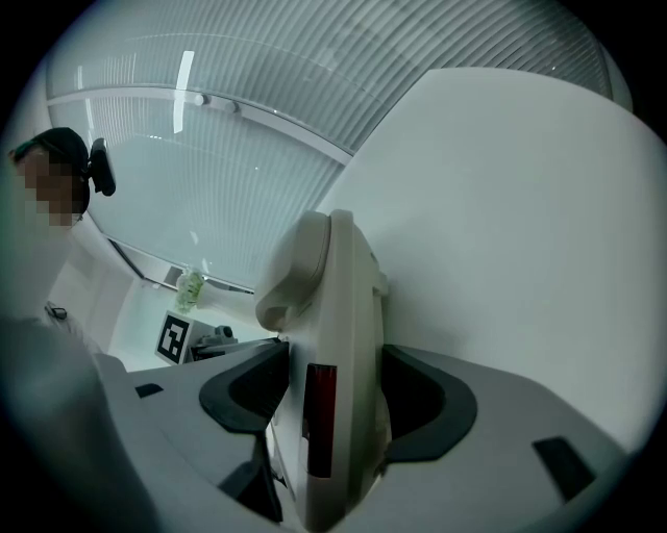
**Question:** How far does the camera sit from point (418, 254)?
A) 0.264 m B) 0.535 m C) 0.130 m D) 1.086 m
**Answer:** C

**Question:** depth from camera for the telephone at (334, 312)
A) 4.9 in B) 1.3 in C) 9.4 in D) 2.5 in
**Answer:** D

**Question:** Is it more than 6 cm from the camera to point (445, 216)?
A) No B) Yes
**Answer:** B

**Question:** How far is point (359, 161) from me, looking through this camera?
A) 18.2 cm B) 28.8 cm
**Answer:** B

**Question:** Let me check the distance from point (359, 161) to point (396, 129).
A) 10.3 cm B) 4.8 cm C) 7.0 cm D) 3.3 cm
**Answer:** A

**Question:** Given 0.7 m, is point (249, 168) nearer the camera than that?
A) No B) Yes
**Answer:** B

